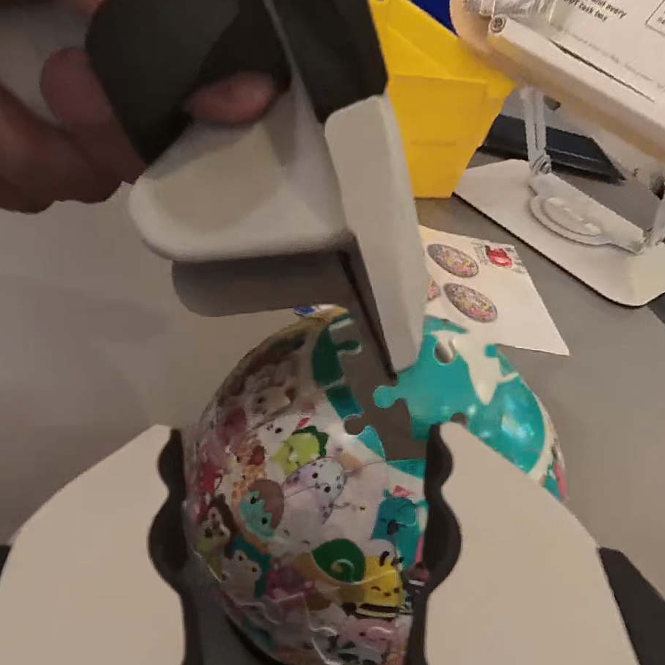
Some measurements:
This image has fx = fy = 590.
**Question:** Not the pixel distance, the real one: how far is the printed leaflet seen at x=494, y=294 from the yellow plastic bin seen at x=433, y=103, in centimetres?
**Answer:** 15.4 cm

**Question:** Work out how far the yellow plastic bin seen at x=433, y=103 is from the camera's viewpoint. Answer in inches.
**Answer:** 20.3 in

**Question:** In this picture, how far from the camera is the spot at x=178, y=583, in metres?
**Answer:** 0.225 m

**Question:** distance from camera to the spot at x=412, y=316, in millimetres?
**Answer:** 141 mm

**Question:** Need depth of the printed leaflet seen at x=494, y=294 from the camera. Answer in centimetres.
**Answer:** 49.0 cm

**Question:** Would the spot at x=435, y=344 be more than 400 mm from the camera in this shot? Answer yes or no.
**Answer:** no

